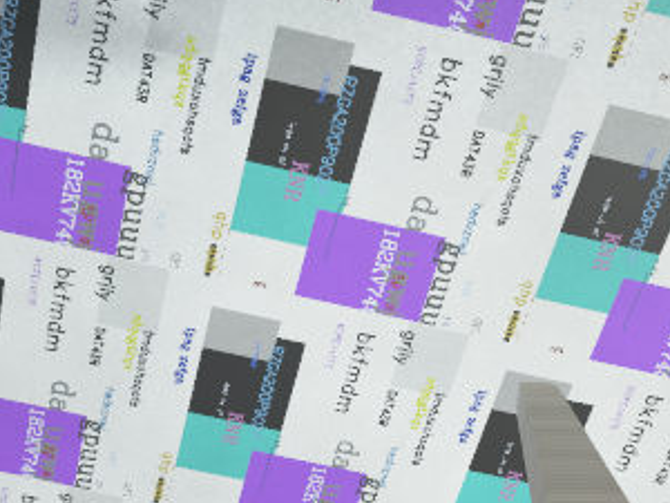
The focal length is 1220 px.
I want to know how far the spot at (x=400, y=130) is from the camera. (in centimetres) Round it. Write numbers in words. twenty centimetres
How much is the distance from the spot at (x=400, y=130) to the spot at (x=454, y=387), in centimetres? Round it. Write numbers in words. five centimetres
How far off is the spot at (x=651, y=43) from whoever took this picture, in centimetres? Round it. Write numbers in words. nineteen centimetres
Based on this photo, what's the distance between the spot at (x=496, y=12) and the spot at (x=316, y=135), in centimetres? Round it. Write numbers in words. four centimetres
